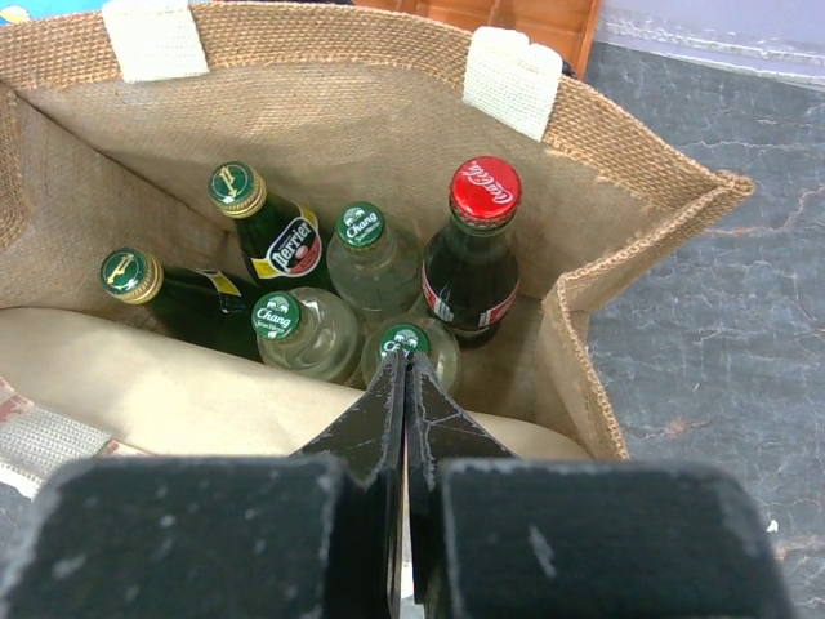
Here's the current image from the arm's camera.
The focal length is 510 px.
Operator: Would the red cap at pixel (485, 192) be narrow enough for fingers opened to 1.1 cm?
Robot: No
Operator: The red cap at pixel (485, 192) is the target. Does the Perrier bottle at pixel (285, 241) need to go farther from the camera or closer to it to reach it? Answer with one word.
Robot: closer
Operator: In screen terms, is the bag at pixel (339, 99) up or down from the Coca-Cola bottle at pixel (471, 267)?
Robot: up
